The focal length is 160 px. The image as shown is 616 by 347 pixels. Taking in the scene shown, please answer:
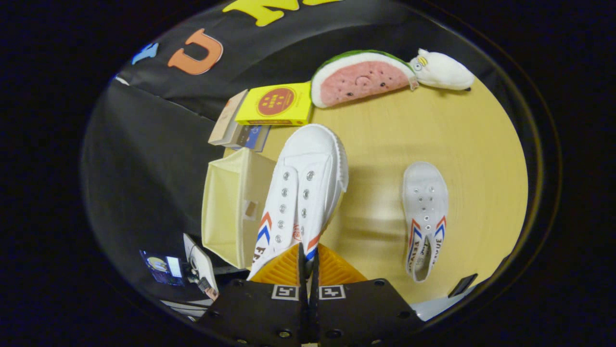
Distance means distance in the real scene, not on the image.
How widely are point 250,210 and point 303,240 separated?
184 mm

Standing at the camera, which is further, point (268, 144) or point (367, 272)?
point (268, 144)

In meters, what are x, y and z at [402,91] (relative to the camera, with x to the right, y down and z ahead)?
(0.251, -0.275, 0.312)

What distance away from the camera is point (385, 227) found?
0.848 feet

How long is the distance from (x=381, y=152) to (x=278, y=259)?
306mm

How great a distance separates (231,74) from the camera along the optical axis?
474mm

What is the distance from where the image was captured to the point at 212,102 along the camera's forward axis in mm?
653

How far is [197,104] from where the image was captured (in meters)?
0.633

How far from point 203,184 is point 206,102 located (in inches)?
23.39

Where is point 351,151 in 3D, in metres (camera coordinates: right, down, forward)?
(0.091, -0.071, 0.350)

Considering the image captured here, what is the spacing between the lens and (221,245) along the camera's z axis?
0.353 metres

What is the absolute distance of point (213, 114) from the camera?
76.4 centimetres

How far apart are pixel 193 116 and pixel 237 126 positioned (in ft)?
1.961

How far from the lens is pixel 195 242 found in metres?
0.730

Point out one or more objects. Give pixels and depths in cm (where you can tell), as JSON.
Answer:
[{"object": "storage box", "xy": [233, 207]}, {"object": "white plush toy", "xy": [445, 71]}, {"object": "yellow box", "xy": [275, 103], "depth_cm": 43.1}, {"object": "watermelon-slice plush", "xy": [361, 79], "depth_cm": 27.7}, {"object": "table", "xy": [457, 130]}]

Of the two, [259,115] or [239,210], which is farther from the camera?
[259,115]

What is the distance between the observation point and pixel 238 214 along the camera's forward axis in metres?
0.245

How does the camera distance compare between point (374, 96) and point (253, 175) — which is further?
point (374, 96)
